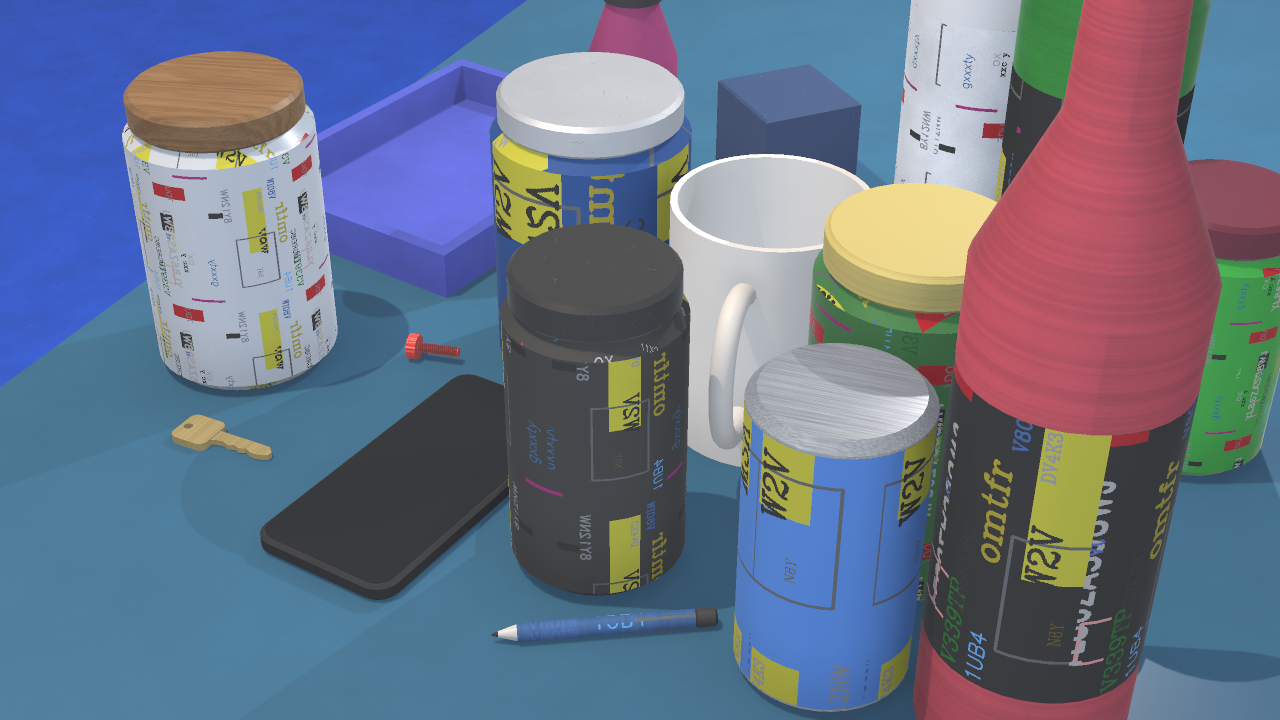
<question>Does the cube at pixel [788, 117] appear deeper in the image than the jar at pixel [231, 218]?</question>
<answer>Yes</answer>
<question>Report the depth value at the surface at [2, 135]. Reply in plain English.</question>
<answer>It's 248.6 cm away.</answer>
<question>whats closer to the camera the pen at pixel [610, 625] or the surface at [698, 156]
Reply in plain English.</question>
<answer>The pen at pixel [610, 625] is closest.</answer>
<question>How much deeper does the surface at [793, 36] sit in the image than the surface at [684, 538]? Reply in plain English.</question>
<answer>Around 45.1 cm deeper.</answer>
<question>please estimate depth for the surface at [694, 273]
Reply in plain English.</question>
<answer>That's 71.9 cm.</answer>
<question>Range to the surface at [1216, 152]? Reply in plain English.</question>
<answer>About 101.1 cm.</answer>
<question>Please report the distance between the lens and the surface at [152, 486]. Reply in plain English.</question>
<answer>The depth is 74.3 cm.</answer>
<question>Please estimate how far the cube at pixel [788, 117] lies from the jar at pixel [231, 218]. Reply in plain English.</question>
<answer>Close to 31.1 cm.</answer>
